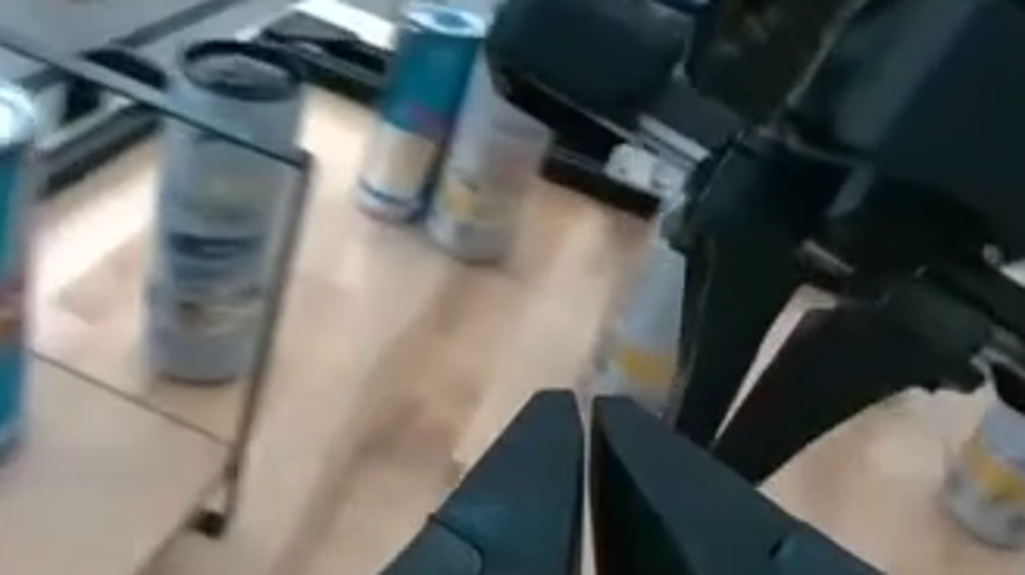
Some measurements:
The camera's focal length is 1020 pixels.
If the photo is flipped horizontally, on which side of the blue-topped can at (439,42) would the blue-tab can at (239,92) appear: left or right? Right
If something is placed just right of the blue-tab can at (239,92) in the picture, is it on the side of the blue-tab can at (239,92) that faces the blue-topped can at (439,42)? Yes
